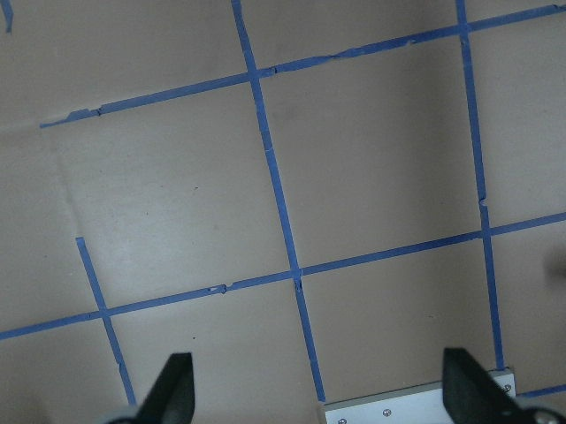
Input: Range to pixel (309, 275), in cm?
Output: 51.2 cm
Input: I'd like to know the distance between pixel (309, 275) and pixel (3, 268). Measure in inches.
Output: 14.9 in
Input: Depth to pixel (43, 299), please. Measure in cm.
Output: 51.3 cm
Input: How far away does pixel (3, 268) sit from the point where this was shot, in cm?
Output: 50.4 cm
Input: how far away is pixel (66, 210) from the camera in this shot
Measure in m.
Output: 0.490 m
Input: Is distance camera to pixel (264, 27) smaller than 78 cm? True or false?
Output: true
